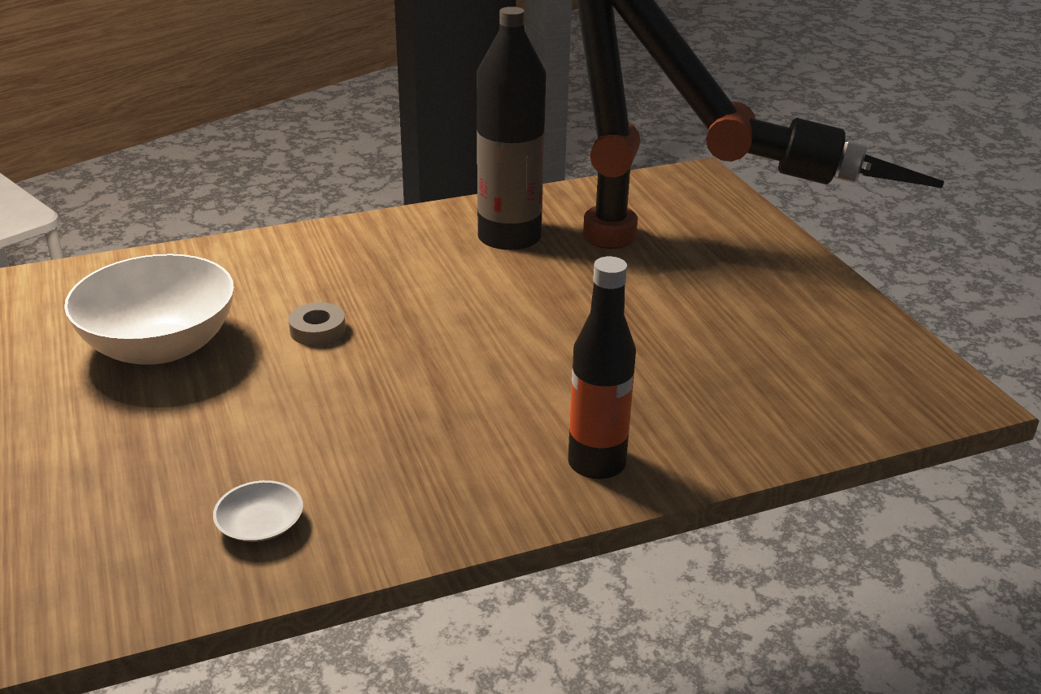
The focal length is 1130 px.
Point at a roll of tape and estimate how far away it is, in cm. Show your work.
Pixel: (320, 331)
Opposite edges: (289, 323), (345, 323)
Span in the image = 345 - 289 = 56 px
Real span ≈ 6.6 cm
Depth = focal length · real span / span in the image = 1130 · 6.6 / 56 = 133.2 cm
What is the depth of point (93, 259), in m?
1.490
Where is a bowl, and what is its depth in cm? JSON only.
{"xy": [151, 307], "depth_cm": 136.7}
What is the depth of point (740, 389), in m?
1.270
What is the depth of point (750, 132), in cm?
138.9
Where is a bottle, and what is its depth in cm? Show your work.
Pixel: (510, 137)
Opposite edges: (476, 128), (544, 128)
Span in the image = 544 - 476 = 68 px
Real span ≈ 8.6 cm
Depth = focal length · real span / span in the image = 1130 · 8.6 / 68 = 142.9 cm
